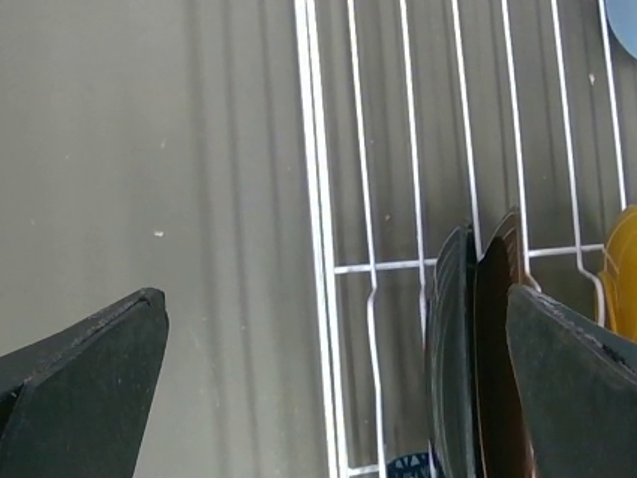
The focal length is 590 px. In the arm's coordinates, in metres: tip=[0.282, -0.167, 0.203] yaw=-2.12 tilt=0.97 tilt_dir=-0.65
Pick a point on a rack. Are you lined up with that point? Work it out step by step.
Rack: at (469, 90)
Going straight down, the gripper lands at: (291, 288)
Gap right in the picture ≈ 0.104 m
Gap up in the picture ≈ 0.117 m
Picture right, in the arm's axes = (cos(yaw), sin(yaw)) = (cos(-2.12), sin(-2.12)) = (-0.522, -0.853)
Picture up, in the arm's axes = (-sin(yaw), cos(yaw)) = (0.853, -0.522)
Move = gap right · picture right + gap up · picture up = 0.104 · (-0.522, -0.853) + 0.117 · (0.853, -0.522) = (0.046, -0.150) m
Target = tip + move = (0.282, -0.167) + (0.046, -0.150) = (0.328, -0.317) m
Distance to move = √(0.046² + (-0.150)²) = 0.157 m
Lined up (within 0.02 m)? 0.157 ≥ 0.02, so no
